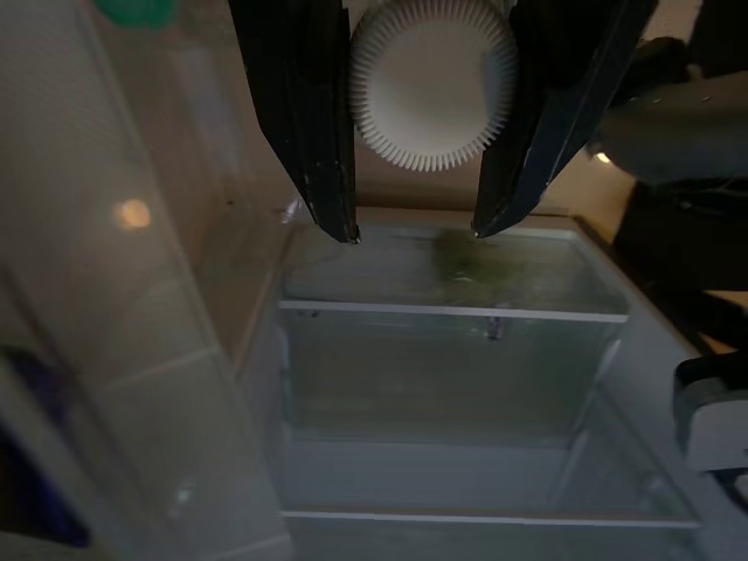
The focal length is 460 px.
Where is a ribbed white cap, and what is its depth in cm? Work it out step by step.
Position in the image: (433, 84)
Edge pixels: (351, 85), (513, 85)
Apparent span = 513 - 351 = 162 px
Physical span ≈ 2.7 cm
Depth = focal length * physical span / apparent span = 460 * 2.7 / 162 = 7.7 cm
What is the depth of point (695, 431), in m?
0.192
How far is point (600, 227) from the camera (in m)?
0.781
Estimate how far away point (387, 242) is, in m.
0.649
